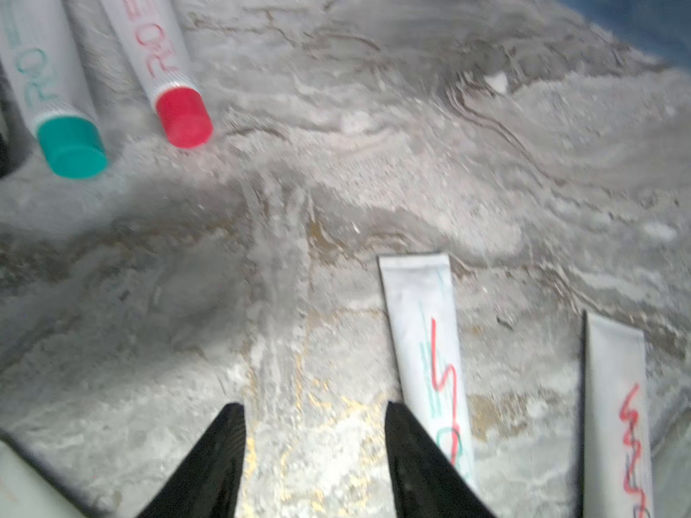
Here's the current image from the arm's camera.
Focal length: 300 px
- Can you tell me which way the gripper should slide sideways to avoid the dark-cap scribbled tube near <616, 369>?
= left
- In which horizontal direction must the clean-looking tubes near <44, 70> be translated to be centred in the frame?
= right
- is the clean-looking tubes near <44, 70> down or up from the dark-cap scribbled tube near <616, 369> in the frame
= up
- Along the gripper's pointing axis, does a displacement of 200 mm bring the fingertips beyond the plane level with the clean-looking tubes near <44, 70>?
= Yes.
